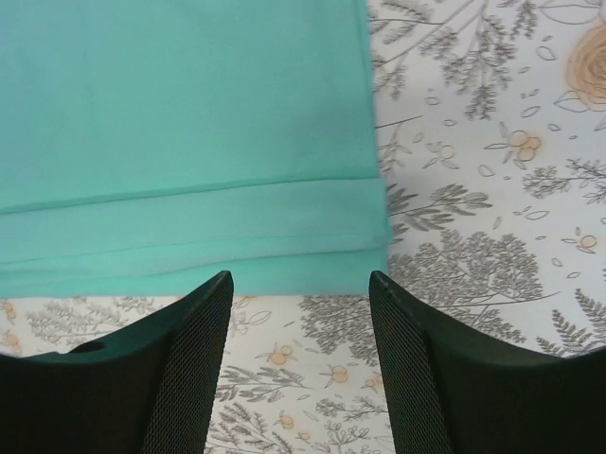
how far do I still have to push forward to be even with the teal cloth near [187, 139]
1) 0.12 m 2) 0.07 m
-> 1) 0.12 m
right shift needed to reach the teal cloth near [187, 139]?
1) No 2) Yes
-> 1) No
